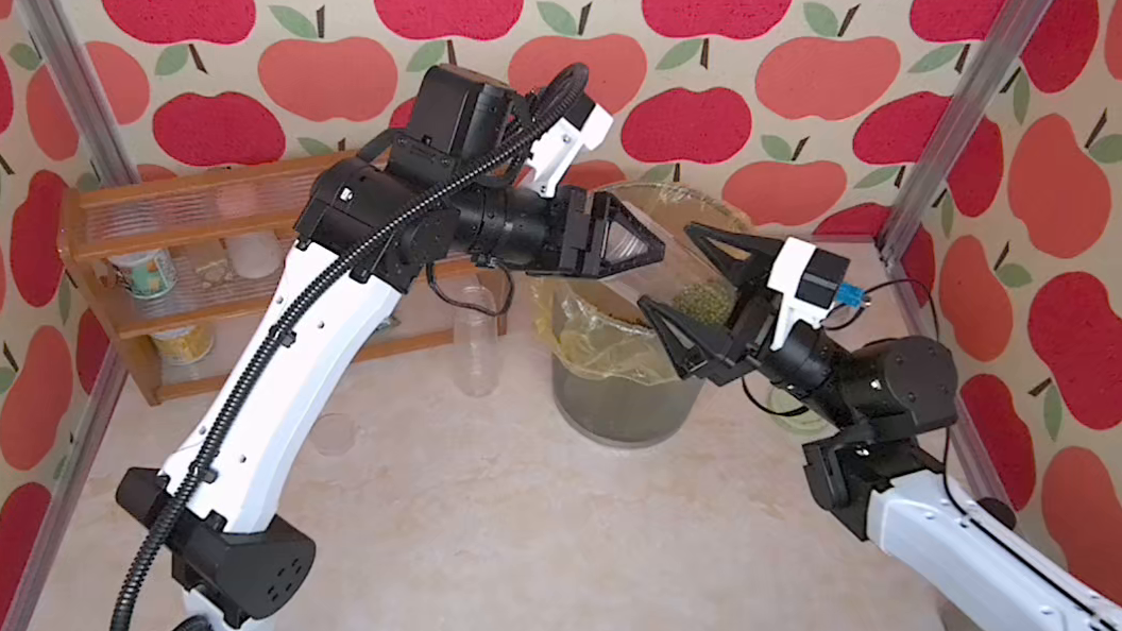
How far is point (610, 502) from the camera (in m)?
0.952
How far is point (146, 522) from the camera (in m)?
0.473
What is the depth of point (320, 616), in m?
0.867
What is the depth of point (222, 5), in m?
0.983
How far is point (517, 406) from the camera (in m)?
1.041
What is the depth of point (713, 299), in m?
0.669
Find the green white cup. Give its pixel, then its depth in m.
(152, 274), 0.929 m
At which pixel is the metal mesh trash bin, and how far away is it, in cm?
(606, 410), 100.0 cm
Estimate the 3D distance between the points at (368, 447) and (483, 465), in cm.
15.1
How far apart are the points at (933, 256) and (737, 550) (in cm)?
57.5
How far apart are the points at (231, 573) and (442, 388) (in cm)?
61.1
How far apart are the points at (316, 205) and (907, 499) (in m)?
0.469
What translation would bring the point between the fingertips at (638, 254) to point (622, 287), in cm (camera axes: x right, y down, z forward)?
-1.3, 2.7, -0.1
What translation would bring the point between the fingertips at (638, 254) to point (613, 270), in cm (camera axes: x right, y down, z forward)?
-3.1, 1.7, -6.4
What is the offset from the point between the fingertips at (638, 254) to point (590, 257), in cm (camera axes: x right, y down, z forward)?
-5.1, 0.8, -8.0
